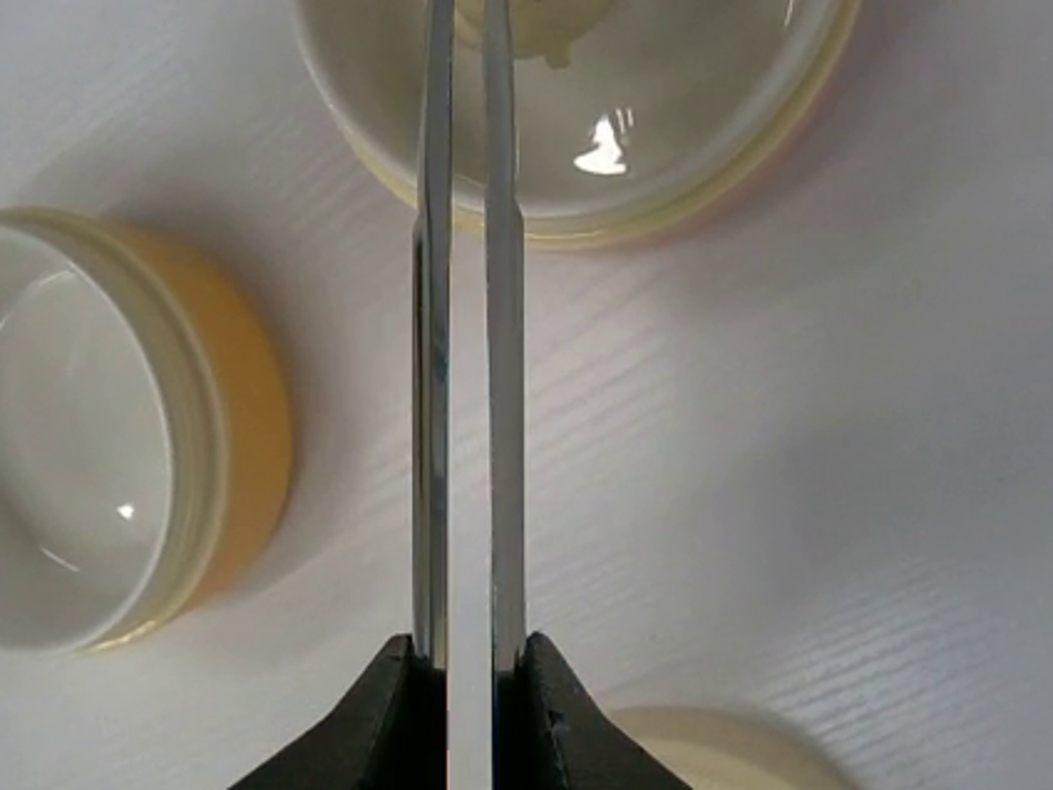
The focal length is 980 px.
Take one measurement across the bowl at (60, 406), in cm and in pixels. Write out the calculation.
Real size ≈ 10.8 cm
Edges: (59, 212), (59, 649)
Apparent size = 649 − 212 = 437 px
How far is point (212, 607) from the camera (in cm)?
29.3
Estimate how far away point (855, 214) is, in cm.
21.8
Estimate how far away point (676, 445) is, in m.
0.24
